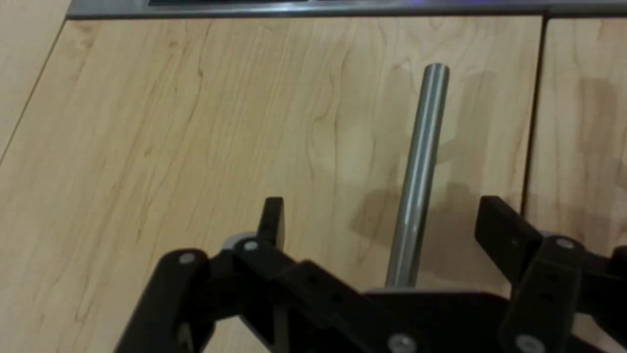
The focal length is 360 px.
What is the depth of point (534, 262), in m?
0.099
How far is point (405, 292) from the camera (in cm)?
9.7
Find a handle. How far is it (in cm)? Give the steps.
Location: (419, 172)
Edge pixels: (405, 173), (432, 178)
Apparent size = √((432 − 405)² + (178 − 173)²) = 27 px
Actual size ≈ 1.2 cm
Depth = focal length × actual size ÷ apparent size = 360 × 1.2 ÷ 27 = 16.0 cm
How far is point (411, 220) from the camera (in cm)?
14.9
